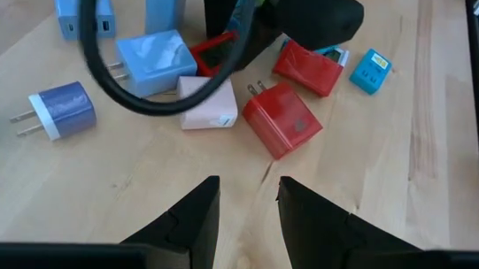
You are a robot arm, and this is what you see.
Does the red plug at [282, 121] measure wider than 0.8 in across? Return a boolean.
True

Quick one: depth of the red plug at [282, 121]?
9.5 in

